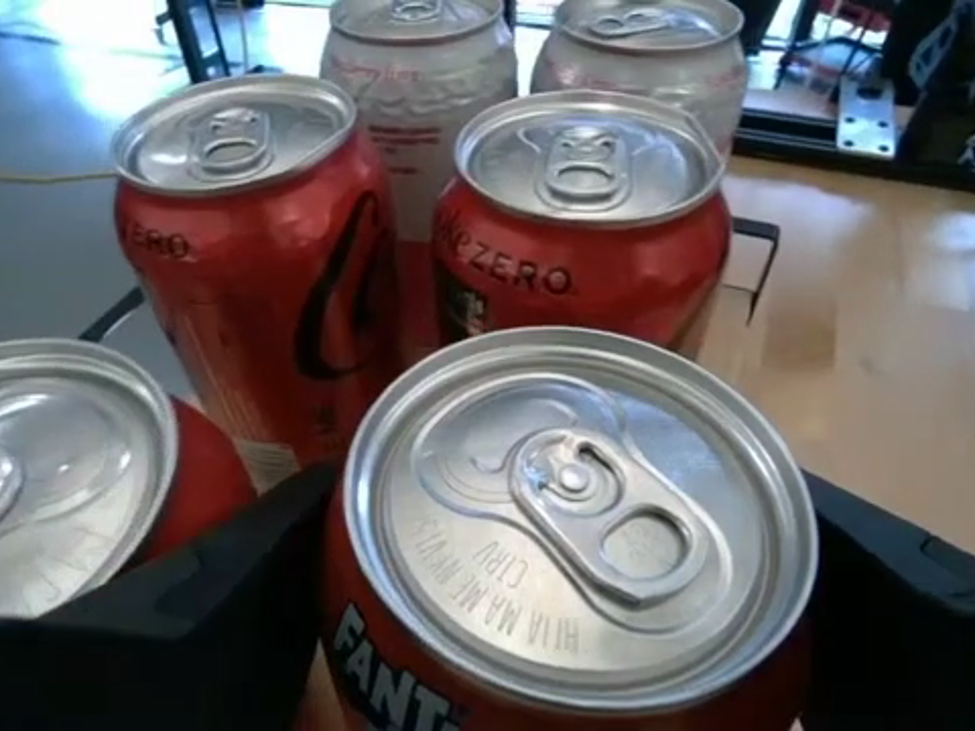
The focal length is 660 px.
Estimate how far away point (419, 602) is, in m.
0.07
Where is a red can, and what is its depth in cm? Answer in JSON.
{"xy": [581, 214], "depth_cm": 11.9}
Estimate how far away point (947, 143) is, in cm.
59.6
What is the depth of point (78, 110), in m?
2.88
